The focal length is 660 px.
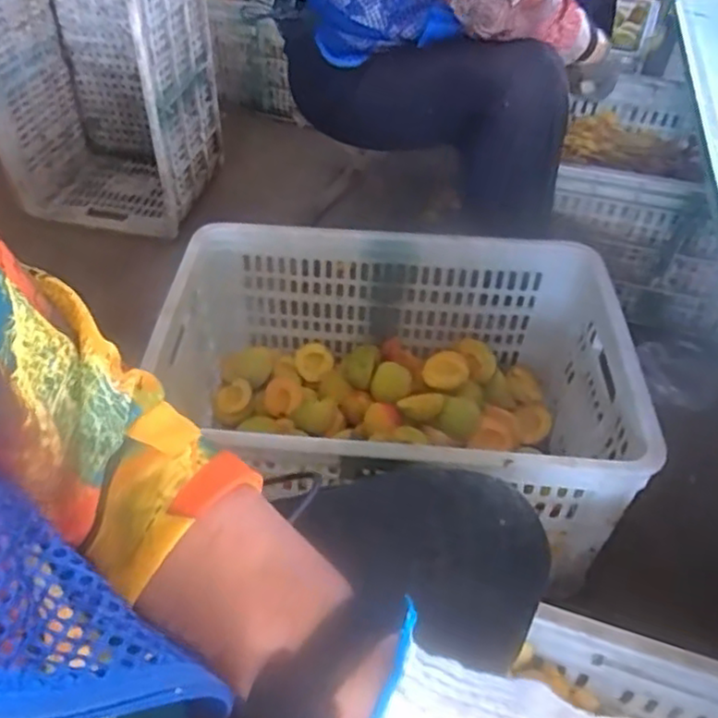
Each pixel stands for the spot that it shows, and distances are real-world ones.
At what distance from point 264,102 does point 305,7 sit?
0.680 meters

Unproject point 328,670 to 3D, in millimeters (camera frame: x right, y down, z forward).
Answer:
(-13, 118, 260)

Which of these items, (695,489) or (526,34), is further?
(695,489)

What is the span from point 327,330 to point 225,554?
72.0 centimetres

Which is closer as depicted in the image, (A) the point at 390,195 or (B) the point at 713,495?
(B) the point at 713,495

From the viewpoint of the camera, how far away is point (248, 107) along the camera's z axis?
65.59 inches

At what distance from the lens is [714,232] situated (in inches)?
39.55

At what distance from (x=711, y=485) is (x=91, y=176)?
1271 millimetres

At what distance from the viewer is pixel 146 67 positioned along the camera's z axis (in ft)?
3.422

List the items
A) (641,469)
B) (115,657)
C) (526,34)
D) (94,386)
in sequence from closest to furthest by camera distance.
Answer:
(115,657) → (94,386) → (641,469) → (526,34)

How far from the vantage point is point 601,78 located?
0.966m

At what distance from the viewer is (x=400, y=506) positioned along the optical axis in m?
0.446

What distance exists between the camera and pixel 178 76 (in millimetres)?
1157

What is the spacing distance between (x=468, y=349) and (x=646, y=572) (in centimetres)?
36.0

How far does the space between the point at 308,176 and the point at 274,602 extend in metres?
1.300

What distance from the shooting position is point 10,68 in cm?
114.4

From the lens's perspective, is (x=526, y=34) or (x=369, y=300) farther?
(x=369, y=300)

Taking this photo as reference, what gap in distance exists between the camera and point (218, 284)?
90.1 centimetres

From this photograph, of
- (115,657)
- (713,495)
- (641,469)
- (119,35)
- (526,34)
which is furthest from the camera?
(119,35)

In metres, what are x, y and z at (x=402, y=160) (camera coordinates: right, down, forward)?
(0.083, -0.396, 1.305)

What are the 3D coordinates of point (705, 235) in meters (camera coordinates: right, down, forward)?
(0.507, -0.186, 1.016)

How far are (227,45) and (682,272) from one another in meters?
1.128

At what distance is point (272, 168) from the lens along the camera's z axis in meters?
1.548
